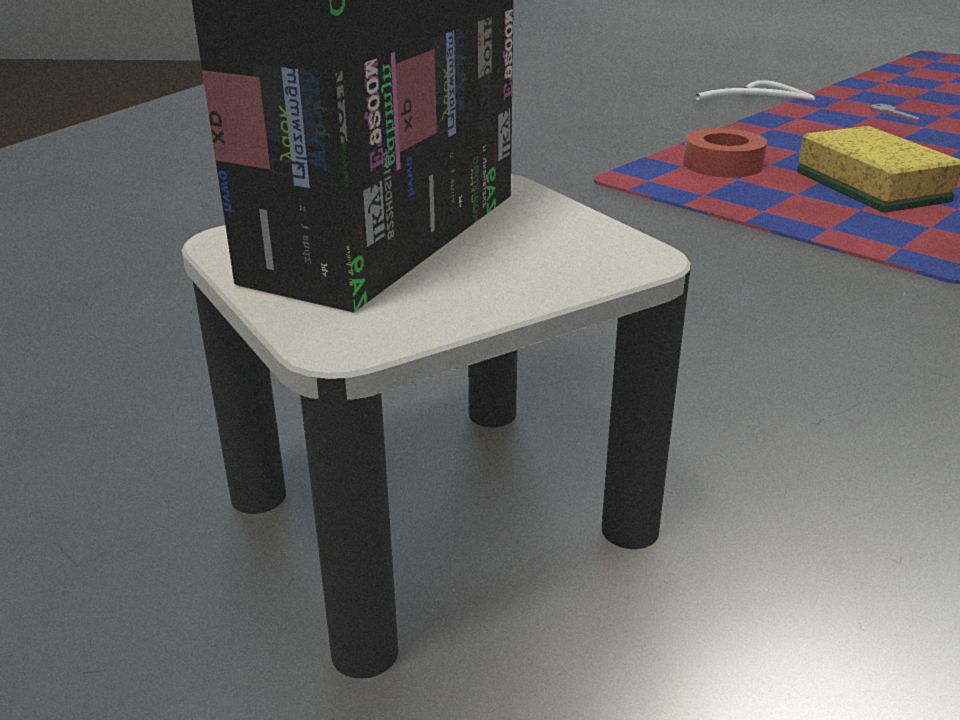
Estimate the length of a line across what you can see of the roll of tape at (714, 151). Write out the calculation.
Real size ≈ 5.5 cm
Opposite edges: (684, 149), (764, 156)
Size in pixels = √((764 − 684)² + (156 − 149)²) = 80 px
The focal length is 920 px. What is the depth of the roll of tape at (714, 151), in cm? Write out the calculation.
Distance from the camera = focal length × real size / size in pixels = 920 × 5.5 / 80 = 63.2 cm
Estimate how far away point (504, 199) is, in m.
0.318
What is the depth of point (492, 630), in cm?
28.4
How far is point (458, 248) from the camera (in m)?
0.284
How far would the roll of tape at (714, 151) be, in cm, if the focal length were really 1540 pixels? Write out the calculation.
Distance from the camera = focal length × real size / size in pixels = 1540 × 5.5 / 80 = 105.9 cm
